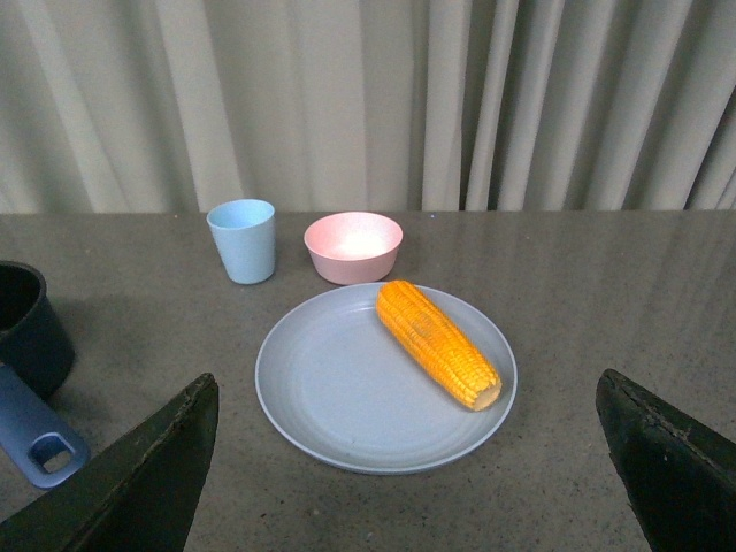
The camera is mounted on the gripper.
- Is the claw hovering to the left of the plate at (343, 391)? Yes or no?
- no
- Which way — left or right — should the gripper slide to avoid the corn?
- left
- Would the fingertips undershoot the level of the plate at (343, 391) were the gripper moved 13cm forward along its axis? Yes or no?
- yes
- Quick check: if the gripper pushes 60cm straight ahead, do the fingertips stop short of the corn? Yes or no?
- no
